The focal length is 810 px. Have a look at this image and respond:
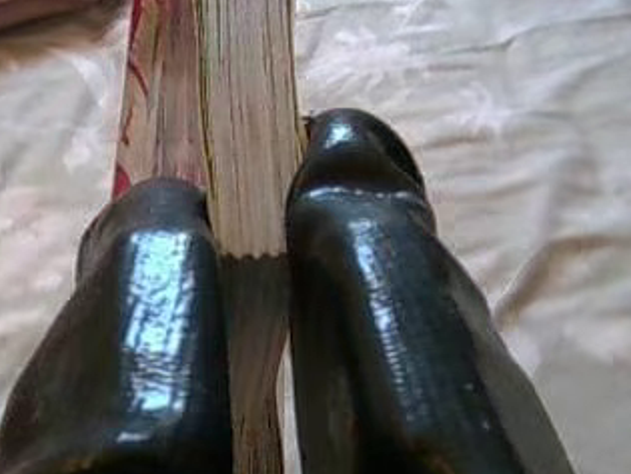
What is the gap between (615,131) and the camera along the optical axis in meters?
0.503

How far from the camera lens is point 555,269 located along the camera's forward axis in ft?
1.320

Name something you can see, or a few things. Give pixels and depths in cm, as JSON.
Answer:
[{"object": "page block", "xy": [241, 19], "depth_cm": 8.7}]

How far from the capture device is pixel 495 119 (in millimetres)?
517

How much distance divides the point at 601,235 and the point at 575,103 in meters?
0.137

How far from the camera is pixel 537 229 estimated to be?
0.428 m

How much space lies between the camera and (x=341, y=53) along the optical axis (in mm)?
593

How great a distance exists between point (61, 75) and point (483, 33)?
310 millimetres

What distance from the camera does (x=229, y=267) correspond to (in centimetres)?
7.9

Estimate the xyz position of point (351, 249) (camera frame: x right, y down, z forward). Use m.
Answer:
(0.003, 0.001, 0.071)

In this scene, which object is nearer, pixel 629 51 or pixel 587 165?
pixel 587 165

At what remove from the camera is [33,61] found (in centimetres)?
58.4

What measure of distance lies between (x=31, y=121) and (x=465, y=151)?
27.9cm

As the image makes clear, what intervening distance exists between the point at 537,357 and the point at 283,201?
296 mm

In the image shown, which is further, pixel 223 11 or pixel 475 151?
pixel 475 151

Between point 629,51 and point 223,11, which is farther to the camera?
point 629,51

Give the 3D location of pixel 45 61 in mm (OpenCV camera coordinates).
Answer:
(-203, -131, 584)

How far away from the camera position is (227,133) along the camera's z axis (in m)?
0.083
